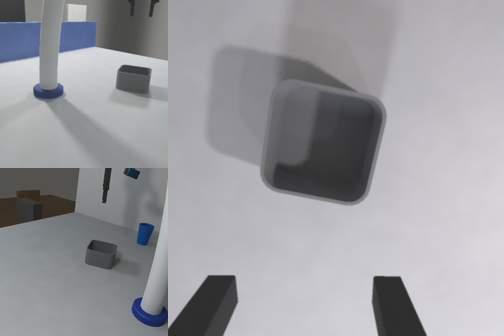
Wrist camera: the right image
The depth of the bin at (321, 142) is 0.31 meters.
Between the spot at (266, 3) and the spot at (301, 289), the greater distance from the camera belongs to the spot at (301, 289).
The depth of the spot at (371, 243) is 0.34 meters.
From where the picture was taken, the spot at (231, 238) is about 0.34 meters away.
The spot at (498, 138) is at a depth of 0.31 meters.
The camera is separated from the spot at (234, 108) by 0.31 meters.
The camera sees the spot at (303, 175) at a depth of 0.32 meters.
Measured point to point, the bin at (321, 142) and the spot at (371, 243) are 0.14 meters apart.
